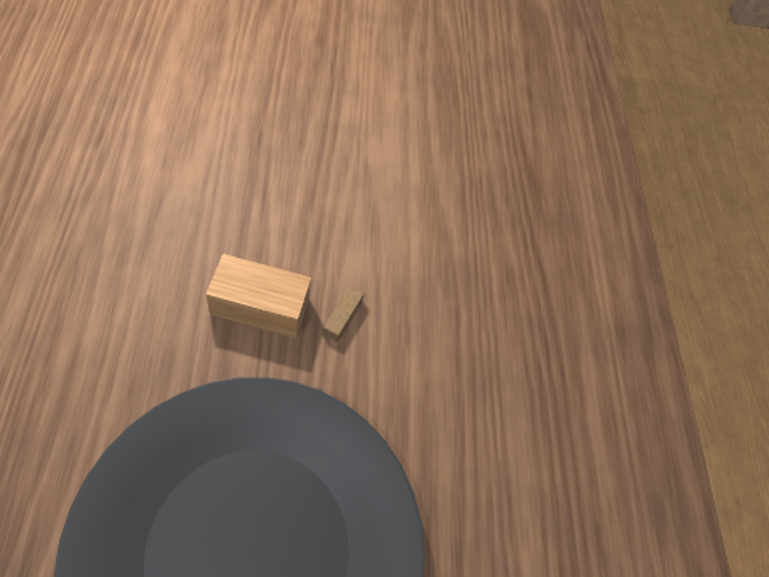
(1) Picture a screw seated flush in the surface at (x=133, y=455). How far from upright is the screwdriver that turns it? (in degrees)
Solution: about 24°
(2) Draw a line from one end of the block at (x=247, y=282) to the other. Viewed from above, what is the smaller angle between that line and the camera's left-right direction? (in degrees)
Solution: about 12°
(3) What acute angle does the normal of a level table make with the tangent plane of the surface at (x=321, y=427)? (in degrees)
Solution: about 66°
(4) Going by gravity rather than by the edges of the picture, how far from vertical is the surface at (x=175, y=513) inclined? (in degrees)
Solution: about 90°
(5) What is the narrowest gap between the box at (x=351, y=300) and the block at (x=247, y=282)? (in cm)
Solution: about 2.1 centimeters
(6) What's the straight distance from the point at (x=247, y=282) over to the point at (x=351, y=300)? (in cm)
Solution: about 9.7 centimeters
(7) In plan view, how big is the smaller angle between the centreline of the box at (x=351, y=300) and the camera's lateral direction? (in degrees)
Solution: about 63°
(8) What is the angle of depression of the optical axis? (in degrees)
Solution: about 60°
